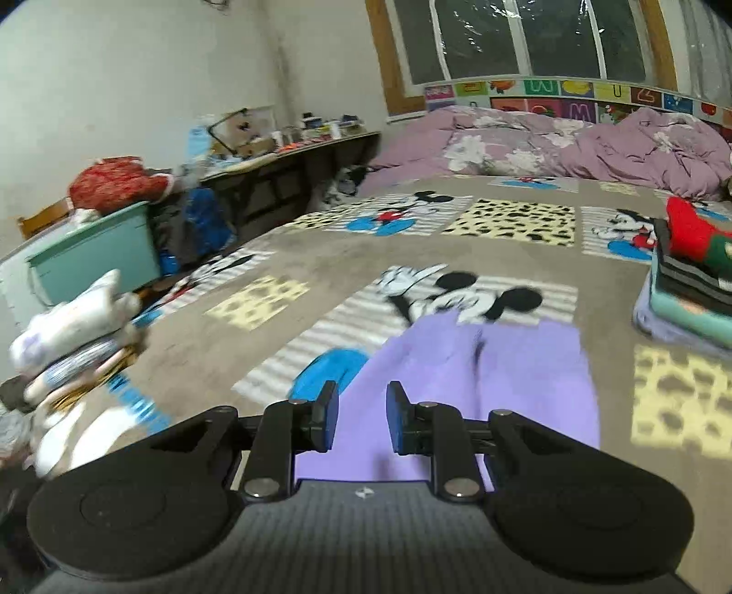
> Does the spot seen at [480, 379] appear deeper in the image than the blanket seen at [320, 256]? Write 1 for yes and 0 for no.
0
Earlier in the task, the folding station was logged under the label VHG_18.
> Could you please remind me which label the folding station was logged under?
VHG_18
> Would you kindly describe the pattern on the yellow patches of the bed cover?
The yellow patches are covered with dark, irregular spots.
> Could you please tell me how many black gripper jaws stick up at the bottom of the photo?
There are two black gripper jaws.
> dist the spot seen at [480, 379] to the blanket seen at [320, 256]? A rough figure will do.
Going straight from the spot seen at [480, 379] to the blanket seen at [320, 256] covers 467mm.
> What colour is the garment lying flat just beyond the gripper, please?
The garment is light purple.
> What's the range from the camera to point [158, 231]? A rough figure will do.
The depth of point [158, 231] is 1091mm.
